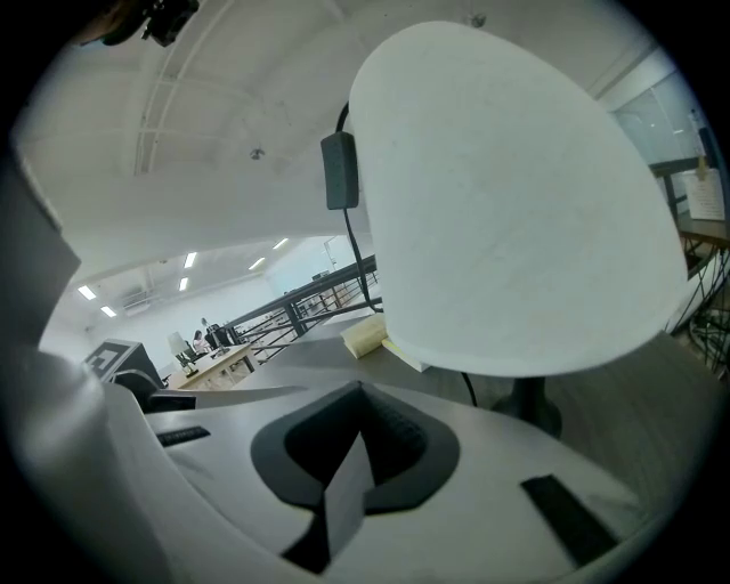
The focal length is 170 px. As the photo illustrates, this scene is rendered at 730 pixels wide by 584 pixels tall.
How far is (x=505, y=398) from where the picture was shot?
18.4 cm

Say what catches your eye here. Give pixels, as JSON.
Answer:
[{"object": "shade", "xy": [513, 195]}]

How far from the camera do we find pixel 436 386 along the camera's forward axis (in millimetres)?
275

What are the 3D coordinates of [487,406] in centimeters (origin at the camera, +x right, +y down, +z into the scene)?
(17.6, 16.8, 19.0)

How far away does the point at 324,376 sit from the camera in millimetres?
452

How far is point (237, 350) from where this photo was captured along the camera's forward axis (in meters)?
1.381

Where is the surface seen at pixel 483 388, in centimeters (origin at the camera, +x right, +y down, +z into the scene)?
(18.8, 15.7, 22.3)

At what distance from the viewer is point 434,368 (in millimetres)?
319

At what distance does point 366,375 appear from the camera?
390 mm

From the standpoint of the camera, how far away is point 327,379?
0.436m

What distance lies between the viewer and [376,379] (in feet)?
1.191
